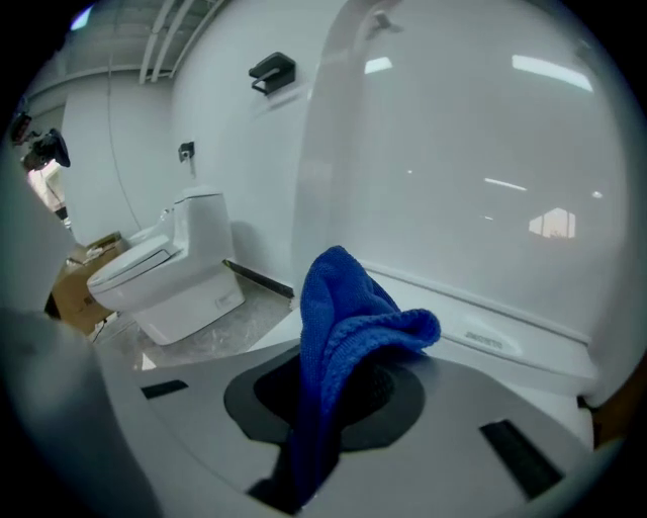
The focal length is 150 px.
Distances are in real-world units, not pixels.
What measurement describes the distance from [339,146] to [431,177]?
0.10m

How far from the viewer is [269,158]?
0.59 meters

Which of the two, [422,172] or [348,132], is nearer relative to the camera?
[422,172]

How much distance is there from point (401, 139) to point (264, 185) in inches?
28.07

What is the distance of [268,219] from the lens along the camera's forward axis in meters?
0.74

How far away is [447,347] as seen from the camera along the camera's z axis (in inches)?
4.43

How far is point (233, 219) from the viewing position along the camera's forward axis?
36.74 inches

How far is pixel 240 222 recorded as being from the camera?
2.934 ft

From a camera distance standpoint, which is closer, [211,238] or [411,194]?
[411,194]

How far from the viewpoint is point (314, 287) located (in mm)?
91

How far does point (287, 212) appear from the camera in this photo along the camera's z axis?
66.4 centimetres

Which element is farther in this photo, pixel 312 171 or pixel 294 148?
pixel 294 148

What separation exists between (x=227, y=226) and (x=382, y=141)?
2.576 ft

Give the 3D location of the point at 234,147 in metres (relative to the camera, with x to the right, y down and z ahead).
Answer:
(-0.523, -0.650, 0.667)

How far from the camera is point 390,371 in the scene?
60 mm

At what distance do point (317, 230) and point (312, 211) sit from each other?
2.1 centimetres

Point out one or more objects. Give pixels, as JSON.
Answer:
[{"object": "cloth", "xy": [348, 325]}, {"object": "lid", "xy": [455, 153]}]

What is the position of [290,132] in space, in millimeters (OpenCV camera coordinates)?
(-141, -513, 488)
